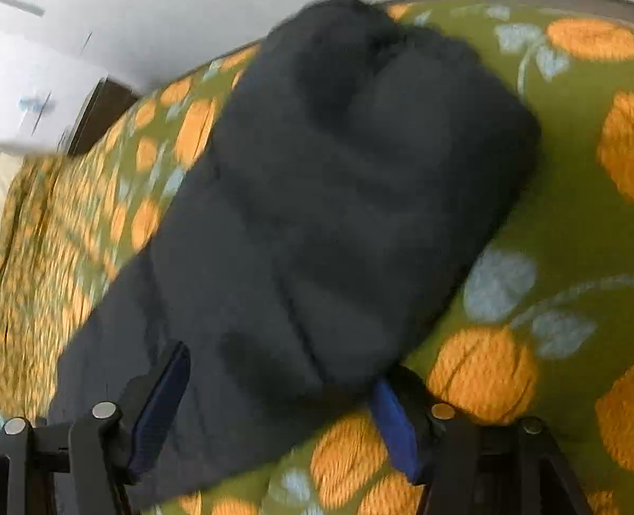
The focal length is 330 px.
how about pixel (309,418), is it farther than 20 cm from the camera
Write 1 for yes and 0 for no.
0
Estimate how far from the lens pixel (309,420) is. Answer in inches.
The camera is 4.6 in from pixel (309,420).
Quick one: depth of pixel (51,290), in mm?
Approximately 606 mm.
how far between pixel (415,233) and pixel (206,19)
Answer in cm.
Best guess: 130.4 cm.
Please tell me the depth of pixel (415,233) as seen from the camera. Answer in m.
Estimated at 0.086 m.
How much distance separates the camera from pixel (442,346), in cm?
Roughly 9.5 cm from the viewpoint.
